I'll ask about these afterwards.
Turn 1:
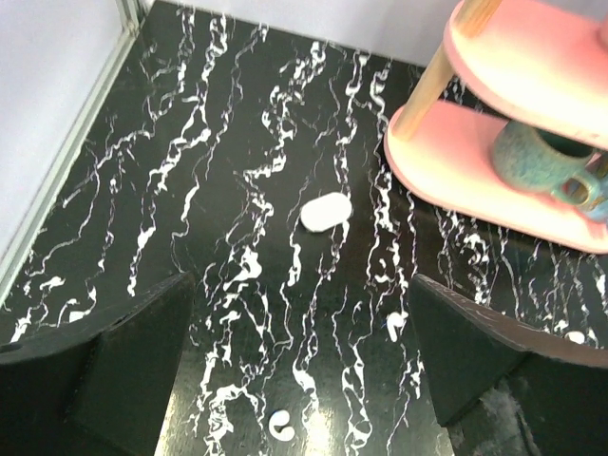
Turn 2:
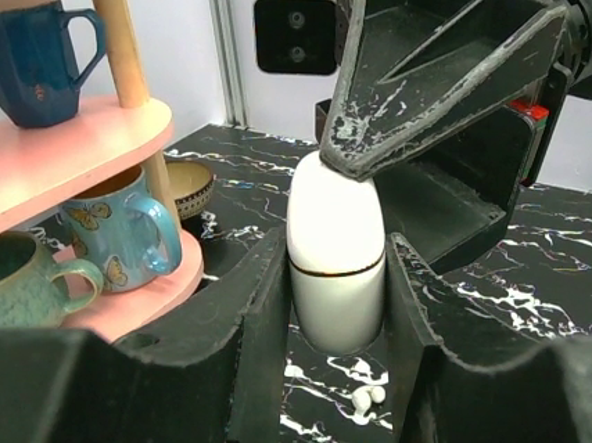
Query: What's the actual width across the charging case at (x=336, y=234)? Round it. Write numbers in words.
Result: Two centimetres
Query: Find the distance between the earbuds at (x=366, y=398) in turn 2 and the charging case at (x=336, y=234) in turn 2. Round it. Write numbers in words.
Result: Thirty-eight centimetres
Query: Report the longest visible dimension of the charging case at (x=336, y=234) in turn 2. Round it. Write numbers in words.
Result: Four centimetres
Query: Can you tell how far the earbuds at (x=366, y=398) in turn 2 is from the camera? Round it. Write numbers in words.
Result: Forty-five centimetres
